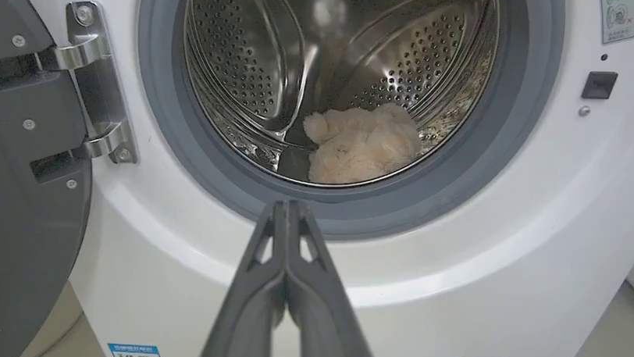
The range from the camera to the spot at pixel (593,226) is 363 millimeters.
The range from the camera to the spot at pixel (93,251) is 393 millimeters.
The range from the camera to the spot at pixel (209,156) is 367 millimeters.
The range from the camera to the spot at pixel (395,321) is 438 millimeters.
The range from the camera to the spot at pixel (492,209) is 384 millimeters.
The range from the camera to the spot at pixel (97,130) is 327 millimeters.
